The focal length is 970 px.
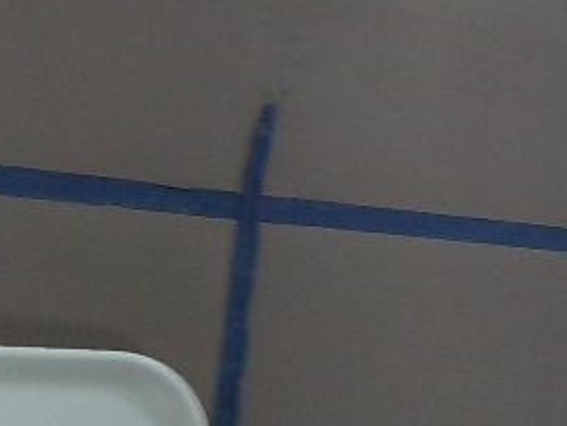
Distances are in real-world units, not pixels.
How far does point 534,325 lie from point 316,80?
0.131m

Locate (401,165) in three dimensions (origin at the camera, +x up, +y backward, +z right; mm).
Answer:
(18, -370, 46)

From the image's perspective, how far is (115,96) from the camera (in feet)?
1.106

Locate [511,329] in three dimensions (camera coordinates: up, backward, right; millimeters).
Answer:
(-46, -380, 91)

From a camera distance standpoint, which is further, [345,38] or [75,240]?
[345,38]

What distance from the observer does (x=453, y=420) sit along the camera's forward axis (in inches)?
14.54

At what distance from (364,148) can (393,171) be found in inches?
0.58

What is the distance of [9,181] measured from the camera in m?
0.324

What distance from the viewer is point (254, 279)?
34.8 cm

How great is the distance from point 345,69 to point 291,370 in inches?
4.50

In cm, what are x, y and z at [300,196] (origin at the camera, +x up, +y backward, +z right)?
(0.6, -35.6, 0.6)

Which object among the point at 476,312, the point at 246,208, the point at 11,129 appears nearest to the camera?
the point at 11,129

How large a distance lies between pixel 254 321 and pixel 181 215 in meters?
0.046

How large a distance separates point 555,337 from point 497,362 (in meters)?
0.029

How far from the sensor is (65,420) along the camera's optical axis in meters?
0.322

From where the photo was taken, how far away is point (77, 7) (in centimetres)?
33.5

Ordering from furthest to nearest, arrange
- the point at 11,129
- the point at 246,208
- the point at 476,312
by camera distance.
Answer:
the point at 476,312 > the point at 246,208 > the point at 11,129

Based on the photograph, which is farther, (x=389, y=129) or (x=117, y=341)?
(x=389, y=129)

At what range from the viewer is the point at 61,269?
0.328 meters

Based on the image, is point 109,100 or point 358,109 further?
point 358,109

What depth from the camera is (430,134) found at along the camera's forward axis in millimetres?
375

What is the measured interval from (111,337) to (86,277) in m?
0.022

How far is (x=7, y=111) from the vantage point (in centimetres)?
32.6
